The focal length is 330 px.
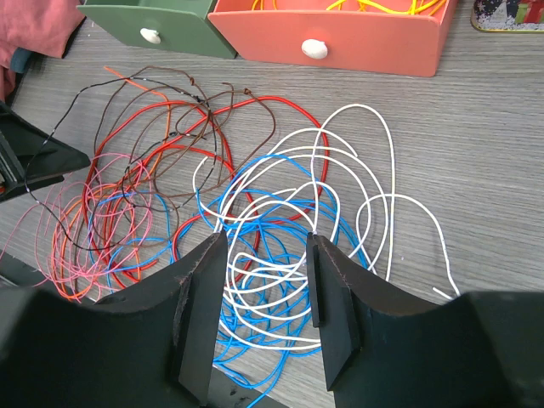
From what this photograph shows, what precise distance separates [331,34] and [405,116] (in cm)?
8.4

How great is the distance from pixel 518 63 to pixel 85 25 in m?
0.519

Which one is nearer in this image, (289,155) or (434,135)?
(434,135)

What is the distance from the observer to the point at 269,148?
30.4 cm

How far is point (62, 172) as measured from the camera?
33.1 cm

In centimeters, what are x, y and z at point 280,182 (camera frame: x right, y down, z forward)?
(0.7, -1.9, 29.3)

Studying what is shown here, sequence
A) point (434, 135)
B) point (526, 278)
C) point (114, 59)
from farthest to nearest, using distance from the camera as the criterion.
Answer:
1. point (114, 59)
2. point (434, 135)
3. point (526, 278)

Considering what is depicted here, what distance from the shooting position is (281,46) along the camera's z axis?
0.945ft

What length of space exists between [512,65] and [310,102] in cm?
15.2

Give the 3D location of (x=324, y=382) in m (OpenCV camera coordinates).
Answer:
(0.038, 0.133, 0.246)

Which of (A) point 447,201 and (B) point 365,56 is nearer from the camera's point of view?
(A) point 447,201

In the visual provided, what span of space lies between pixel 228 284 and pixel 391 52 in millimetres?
216

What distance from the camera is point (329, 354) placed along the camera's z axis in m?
0.105

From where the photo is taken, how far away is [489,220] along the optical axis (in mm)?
225

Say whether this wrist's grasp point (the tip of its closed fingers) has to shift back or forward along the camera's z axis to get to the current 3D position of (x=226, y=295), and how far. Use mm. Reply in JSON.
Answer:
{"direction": "forward", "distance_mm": 112}

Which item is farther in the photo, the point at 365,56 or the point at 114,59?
the point at 114,59

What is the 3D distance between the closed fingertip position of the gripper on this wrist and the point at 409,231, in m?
0.139

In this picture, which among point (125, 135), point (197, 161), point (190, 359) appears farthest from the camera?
point (125, 135)

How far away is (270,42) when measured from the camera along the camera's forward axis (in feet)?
0.944

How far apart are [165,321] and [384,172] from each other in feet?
0.740

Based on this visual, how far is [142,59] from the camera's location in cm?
40.1

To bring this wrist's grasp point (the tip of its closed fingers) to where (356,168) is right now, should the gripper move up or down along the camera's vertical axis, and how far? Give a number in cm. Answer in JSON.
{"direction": "up", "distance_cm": 4.6}

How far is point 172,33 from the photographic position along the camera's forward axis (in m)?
0.337

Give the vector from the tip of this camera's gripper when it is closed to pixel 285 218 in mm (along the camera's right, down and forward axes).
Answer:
(12, -6, 116)

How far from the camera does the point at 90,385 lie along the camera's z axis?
0.047 metres

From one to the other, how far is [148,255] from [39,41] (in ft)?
1.156

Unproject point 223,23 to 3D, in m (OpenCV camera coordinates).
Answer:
(-0.043, -0.154, 0.282)
